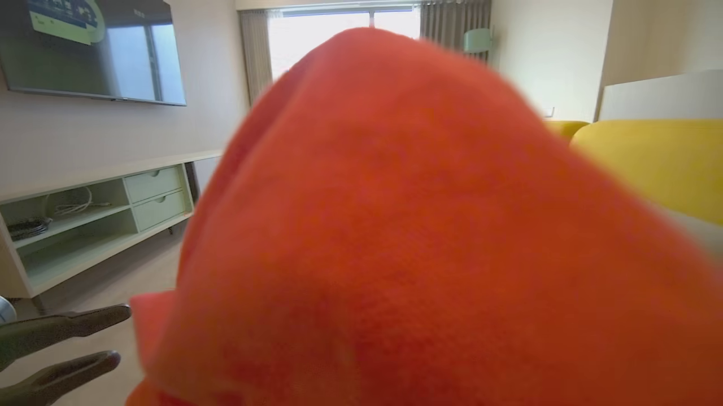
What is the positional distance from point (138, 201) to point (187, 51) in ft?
5.26

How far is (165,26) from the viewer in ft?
6.40

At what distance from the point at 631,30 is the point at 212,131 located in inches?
129.12

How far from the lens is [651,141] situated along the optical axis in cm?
107.1

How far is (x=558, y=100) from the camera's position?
2.16m

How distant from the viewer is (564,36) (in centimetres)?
206.6

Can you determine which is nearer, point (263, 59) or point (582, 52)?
point (582, 52)

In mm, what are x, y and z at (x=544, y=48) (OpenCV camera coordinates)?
(1553, -1300, 2316)

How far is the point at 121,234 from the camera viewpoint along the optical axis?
1.40m

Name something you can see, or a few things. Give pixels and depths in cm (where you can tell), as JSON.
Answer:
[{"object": "bright window", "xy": [331, 30]}, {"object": "dark wall screen", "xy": [90, 50], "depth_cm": 140.5}, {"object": "pale green cabinet", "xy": [85, 237], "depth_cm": 137.7}]

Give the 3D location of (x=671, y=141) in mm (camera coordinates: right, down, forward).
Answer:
(1161, -227, 994)

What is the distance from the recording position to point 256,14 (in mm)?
3339

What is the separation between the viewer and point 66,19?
1279 millimetres

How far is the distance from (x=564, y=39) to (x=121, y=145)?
317.2 cm

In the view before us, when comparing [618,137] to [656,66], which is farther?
[656,66]

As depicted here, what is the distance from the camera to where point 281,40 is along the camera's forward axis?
3543mm

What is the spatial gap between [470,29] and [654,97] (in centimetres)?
244.7
